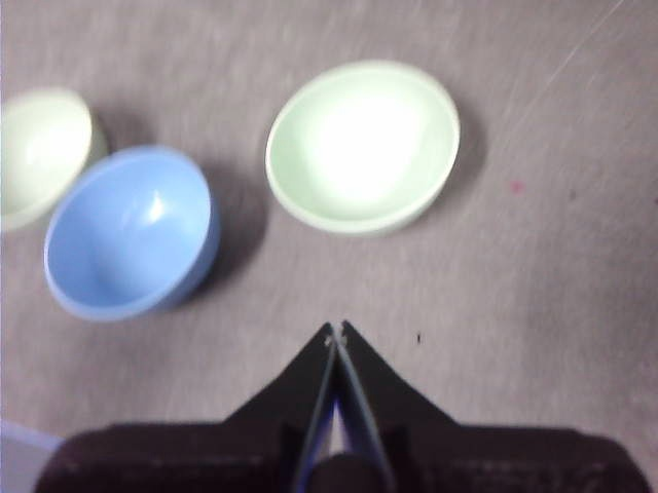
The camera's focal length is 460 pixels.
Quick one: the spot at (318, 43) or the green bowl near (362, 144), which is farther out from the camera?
spot at (318, 43)
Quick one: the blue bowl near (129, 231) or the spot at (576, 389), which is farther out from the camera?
blue bowl near (129, 231)
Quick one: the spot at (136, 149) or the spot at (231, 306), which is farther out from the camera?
spot at (136, 149)
